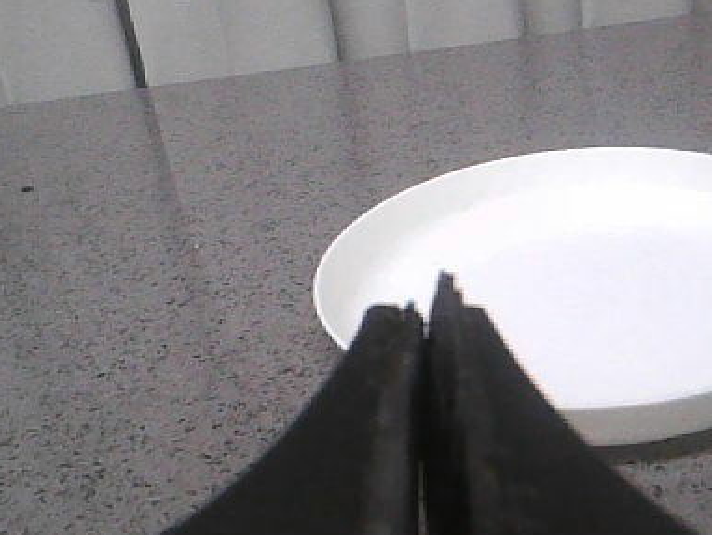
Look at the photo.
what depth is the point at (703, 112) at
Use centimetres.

Estimated at 47.5 centimetres.

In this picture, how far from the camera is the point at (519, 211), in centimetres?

I'd estimate 39.1 centimetres.

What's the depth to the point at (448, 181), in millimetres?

397 millimetres, roughly.

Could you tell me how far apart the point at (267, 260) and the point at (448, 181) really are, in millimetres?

Close to 85 millimetres.

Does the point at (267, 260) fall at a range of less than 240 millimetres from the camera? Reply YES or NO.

NO

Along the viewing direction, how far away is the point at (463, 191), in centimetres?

Maybe 39.6 centimetres.

